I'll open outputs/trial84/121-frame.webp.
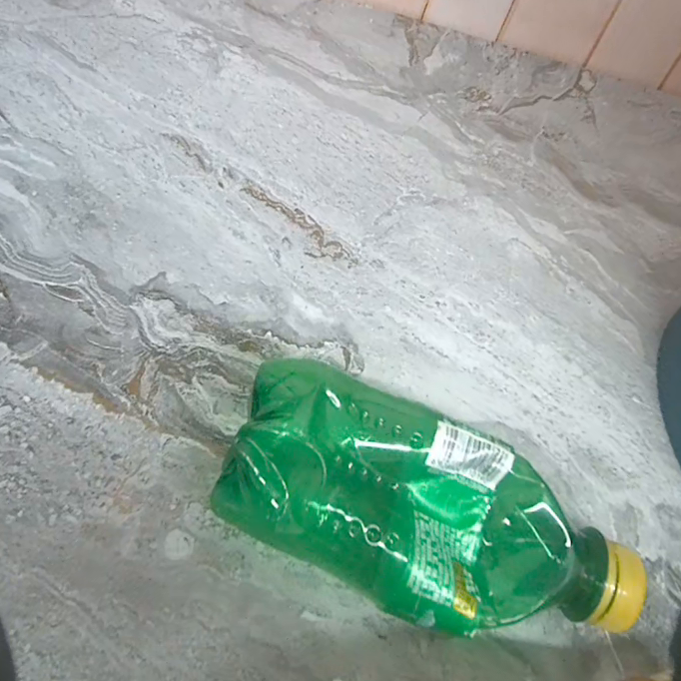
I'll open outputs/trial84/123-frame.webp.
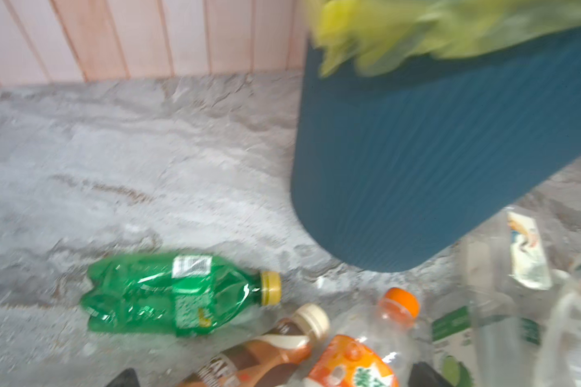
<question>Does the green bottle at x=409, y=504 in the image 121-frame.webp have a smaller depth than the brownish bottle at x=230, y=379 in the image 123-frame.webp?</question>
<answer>no</answer>
